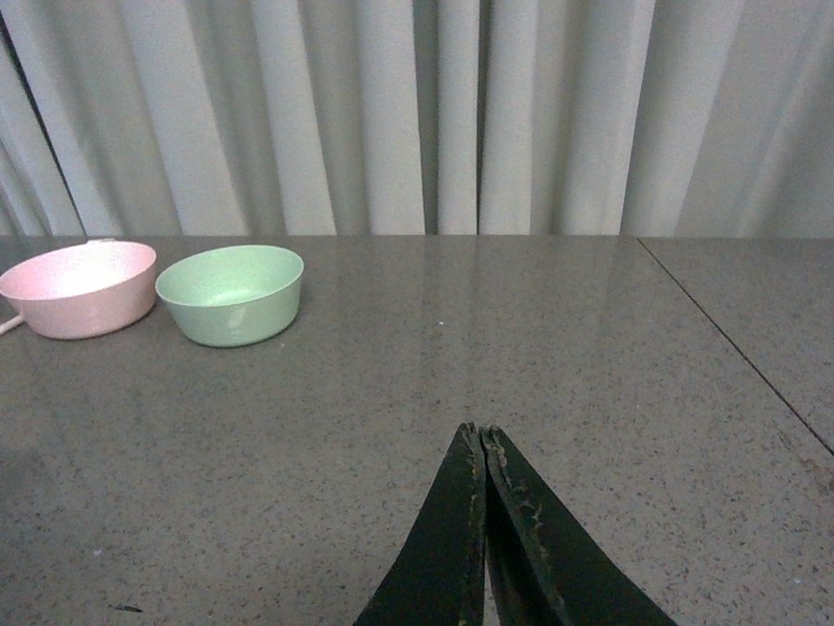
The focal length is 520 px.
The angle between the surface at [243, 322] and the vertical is 16 deg.
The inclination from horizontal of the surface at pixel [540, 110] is 90 deg.
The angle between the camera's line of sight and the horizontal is 29 deg.
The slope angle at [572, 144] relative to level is 87 deg.
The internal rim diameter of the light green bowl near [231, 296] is 117 millimeters.
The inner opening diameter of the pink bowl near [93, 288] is 112 millimeters.
